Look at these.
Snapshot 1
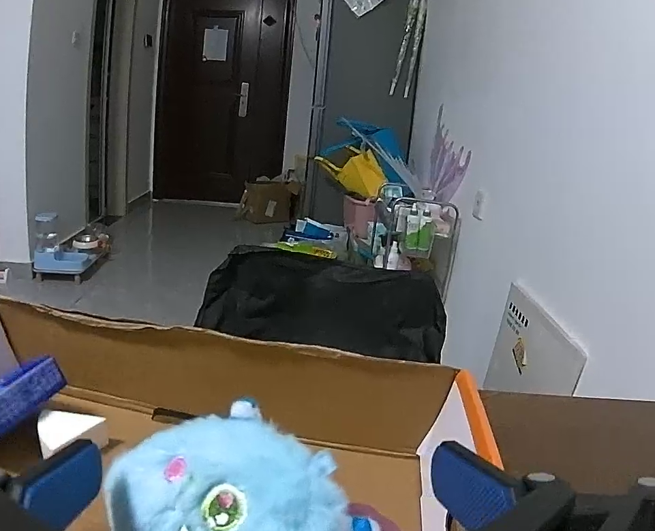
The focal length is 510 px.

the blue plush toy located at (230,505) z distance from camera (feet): 0.4
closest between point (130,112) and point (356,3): point (356,3)
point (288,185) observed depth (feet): 13.4
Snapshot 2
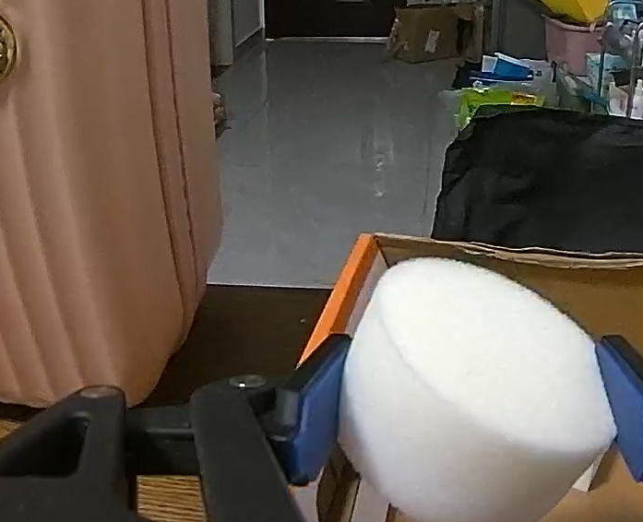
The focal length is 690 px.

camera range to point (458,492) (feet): 0.4
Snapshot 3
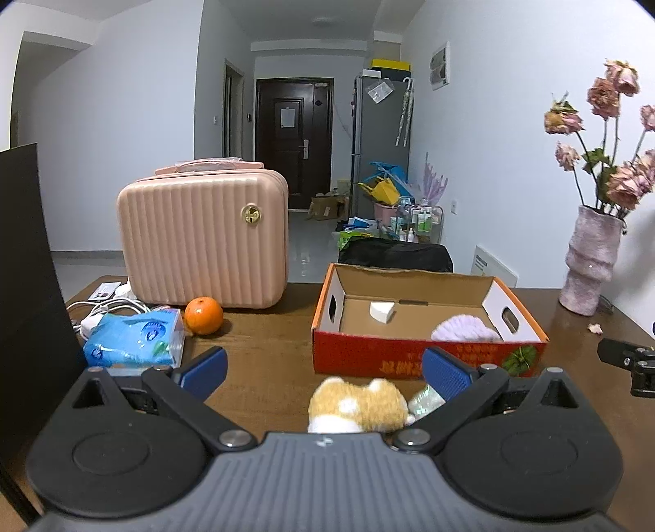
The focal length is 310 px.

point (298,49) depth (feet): 11.9
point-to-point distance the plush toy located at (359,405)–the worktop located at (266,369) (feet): 0.5
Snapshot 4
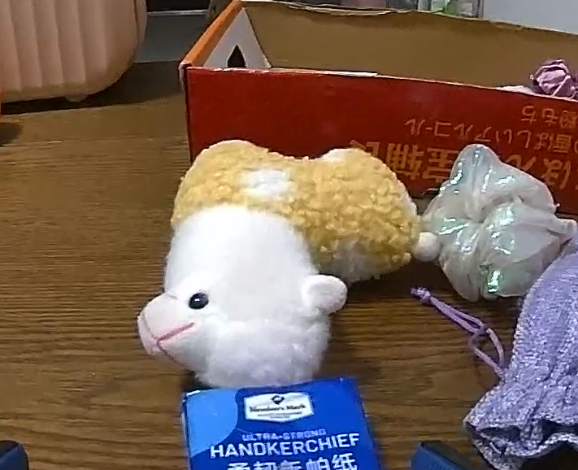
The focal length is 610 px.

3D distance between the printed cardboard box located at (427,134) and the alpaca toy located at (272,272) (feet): 0.5
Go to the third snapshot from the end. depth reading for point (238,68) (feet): 12.6
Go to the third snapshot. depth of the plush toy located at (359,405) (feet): 0.9
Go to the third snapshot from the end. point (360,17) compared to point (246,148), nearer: point (246,148)
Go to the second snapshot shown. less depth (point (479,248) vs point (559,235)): point (479,248)
